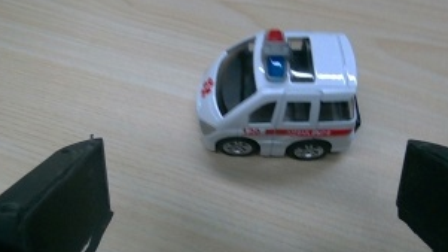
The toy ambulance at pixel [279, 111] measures 5.8 centimetres across.
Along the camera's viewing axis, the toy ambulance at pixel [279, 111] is 11.3 centimetres out.
